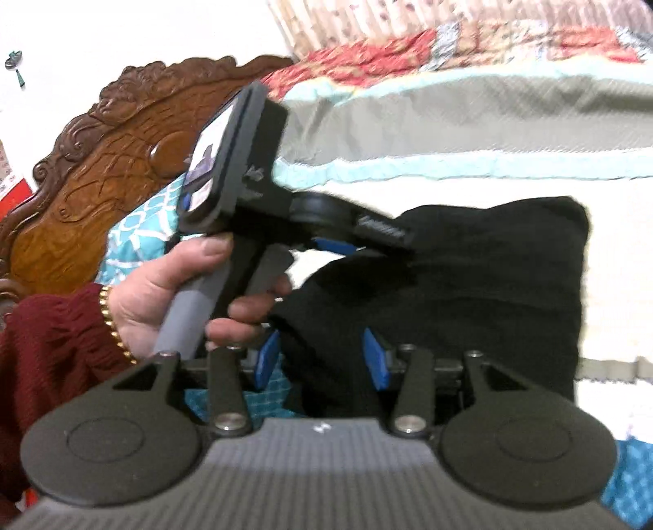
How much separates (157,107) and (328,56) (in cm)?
69.7

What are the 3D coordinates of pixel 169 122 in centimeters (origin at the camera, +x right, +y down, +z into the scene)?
(-57.3, -49.6, 92.9)

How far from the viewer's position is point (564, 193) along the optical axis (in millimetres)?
301

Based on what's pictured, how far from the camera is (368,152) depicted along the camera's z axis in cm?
65.9

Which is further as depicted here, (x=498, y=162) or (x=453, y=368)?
(x=498, y=162)

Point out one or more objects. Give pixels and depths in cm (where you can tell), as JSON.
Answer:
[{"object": "pants", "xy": [489, 277]}, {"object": "maroon sleeve", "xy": [44, 342]}, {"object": "carved wooden headboard", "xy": [102, 155], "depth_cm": 77.1}]

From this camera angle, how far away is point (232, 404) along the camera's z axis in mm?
61

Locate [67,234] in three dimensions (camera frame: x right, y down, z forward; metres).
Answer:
(-0.826, -0.074, 0.708)

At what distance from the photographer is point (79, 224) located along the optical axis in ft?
2.412

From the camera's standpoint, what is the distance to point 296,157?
802mm

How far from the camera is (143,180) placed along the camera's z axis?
88.2cm

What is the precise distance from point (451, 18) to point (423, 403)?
4.584ft

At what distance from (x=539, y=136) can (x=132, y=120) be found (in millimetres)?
1170

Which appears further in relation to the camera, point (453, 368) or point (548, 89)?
point (548, 89)

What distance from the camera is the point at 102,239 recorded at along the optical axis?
79.1 cm

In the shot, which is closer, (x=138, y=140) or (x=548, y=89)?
(x=548, y=89)

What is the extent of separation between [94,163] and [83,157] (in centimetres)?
4.7

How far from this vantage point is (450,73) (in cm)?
59.1
